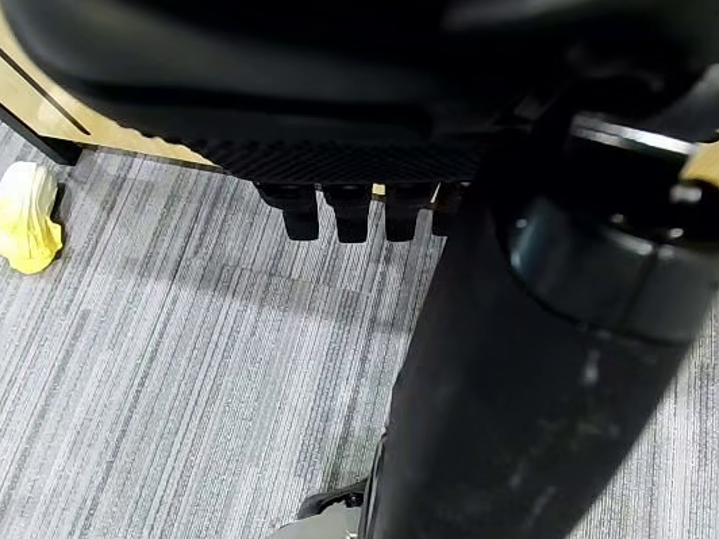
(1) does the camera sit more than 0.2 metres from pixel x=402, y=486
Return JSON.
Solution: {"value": false}
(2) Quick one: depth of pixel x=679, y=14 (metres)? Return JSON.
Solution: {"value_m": 0.042}
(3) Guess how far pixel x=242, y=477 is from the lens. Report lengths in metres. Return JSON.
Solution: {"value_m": 0.584}
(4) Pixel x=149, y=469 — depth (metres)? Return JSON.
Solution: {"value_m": 0.603}
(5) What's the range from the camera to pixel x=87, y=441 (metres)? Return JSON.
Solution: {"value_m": 0.629}
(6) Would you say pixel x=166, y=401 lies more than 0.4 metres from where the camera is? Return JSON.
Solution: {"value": true}
